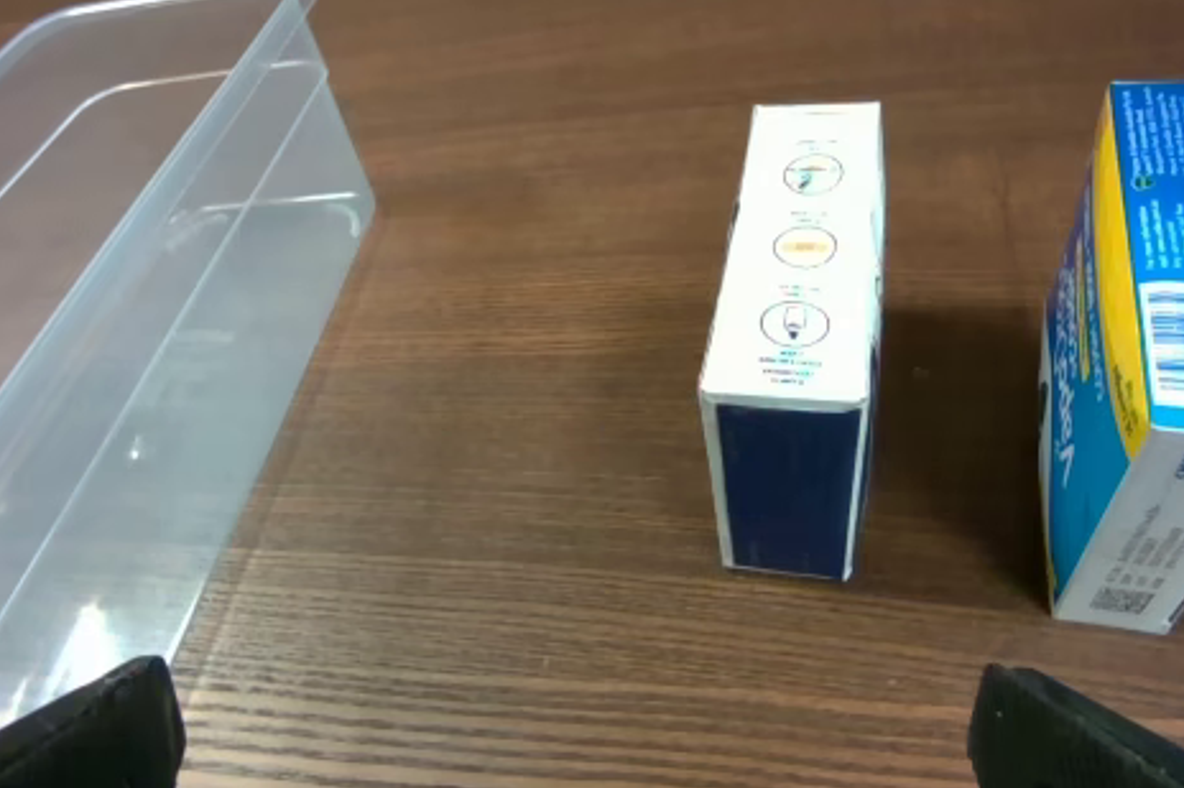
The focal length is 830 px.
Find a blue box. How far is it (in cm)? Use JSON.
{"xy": [1180, 434], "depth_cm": 14.6}
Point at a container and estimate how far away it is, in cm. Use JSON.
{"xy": [103, 348], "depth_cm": 21.7}
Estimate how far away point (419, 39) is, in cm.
48.5
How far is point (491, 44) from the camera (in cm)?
46.2
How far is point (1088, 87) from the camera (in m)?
0.34
